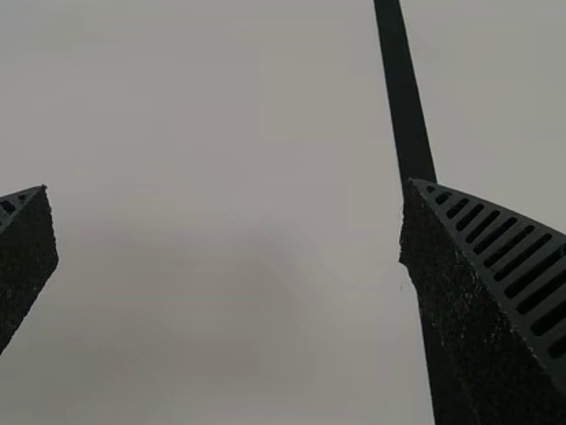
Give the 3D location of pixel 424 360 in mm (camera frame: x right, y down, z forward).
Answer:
(76, 80, 295)

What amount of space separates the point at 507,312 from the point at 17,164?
0.37 m

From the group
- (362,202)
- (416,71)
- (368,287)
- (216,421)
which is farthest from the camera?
(416,71)

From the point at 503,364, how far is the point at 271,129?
33.4 centimetres

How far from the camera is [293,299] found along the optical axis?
0.32 metres

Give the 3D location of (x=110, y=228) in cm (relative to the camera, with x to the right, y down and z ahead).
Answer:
(-11.1, 1.1, 34.1)

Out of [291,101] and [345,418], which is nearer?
[345,418]

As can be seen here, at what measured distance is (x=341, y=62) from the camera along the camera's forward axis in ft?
1.49

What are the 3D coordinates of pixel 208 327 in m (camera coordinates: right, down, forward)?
(-0.042, 0.065, 0.303)

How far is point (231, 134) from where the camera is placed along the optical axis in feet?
1.31

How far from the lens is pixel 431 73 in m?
0.45

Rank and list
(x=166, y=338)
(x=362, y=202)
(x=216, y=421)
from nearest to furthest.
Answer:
(x=216, y=421) → (x=166, y=338) → (x=362, y=202)

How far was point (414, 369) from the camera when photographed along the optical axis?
291 mm

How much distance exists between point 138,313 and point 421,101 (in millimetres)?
270

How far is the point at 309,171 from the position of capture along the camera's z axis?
37.8 cm

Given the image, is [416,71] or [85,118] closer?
[85,118]

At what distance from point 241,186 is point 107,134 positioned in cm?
11.3

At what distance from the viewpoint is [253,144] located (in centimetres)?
39.3

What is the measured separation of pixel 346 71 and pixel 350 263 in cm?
18.7

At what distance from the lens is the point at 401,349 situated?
0.980 ft

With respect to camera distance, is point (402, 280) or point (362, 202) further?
point (362, 202)

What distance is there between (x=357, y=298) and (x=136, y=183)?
168 millimetres

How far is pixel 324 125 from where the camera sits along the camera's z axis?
408mm
